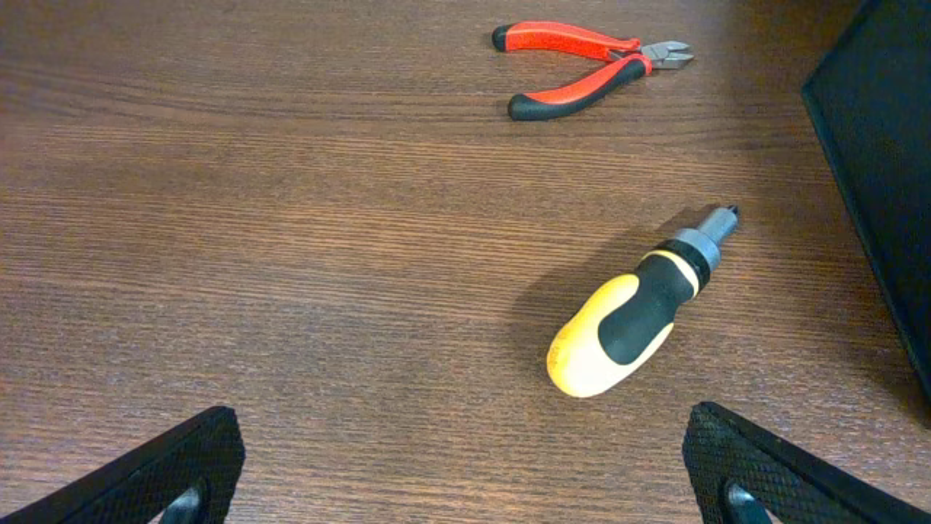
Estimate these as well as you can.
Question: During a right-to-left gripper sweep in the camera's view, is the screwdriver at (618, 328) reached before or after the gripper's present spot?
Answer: before

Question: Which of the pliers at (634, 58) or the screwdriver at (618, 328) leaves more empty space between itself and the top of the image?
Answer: the screwdriver

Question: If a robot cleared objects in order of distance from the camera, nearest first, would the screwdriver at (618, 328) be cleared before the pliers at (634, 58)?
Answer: yes

